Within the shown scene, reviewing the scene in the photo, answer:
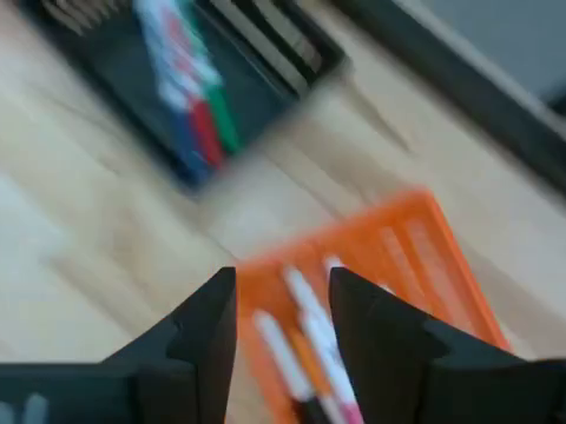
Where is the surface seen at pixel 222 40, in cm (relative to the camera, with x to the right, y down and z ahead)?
(-3.9, -11.0, 24.2)

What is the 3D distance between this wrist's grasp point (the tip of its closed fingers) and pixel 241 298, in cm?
11.7

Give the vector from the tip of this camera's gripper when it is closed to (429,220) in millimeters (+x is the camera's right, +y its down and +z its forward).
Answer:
(72, -15, 86)

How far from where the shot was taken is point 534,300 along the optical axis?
10.07 inches

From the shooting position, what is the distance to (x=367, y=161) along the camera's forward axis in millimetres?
251

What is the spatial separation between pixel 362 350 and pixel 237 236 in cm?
15.2

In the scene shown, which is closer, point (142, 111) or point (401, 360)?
point (401, 360)

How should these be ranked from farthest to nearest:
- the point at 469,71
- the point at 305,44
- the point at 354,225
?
the point at 469,71, the point at 305,44, the point at 354,225

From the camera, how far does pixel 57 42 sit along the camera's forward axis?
0.192 meters

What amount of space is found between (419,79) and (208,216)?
169 millimetres

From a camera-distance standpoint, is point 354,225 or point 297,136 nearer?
point 354,225

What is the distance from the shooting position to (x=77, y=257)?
0.209 m

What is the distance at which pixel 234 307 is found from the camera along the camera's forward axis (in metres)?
0.088

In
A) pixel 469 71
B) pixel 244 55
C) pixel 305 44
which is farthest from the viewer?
pixel 469 71

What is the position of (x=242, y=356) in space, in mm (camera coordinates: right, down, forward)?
(-24, 83, 217)

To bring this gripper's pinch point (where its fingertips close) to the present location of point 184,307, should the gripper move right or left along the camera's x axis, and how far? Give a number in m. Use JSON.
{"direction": "left", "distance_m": 0.020}

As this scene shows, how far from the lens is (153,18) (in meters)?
0.226

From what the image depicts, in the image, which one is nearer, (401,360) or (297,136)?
(401,360)

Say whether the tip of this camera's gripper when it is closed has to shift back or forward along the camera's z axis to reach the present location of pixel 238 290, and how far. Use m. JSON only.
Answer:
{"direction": "forward", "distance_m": 0.110}

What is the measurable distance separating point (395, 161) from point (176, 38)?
157 mm

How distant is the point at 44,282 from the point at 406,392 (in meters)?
0.208

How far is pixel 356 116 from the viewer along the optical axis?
254 millimetres

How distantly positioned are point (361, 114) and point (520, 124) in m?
0.102

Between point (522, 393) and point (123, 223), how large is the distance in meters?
0.211

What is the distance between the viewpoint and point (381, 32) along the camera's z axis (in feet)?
0.838

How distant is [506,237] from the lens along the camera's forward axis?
258 mm

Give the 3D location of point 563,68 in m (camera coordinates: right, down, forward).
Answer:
(0.203, -0.104, 0.298)
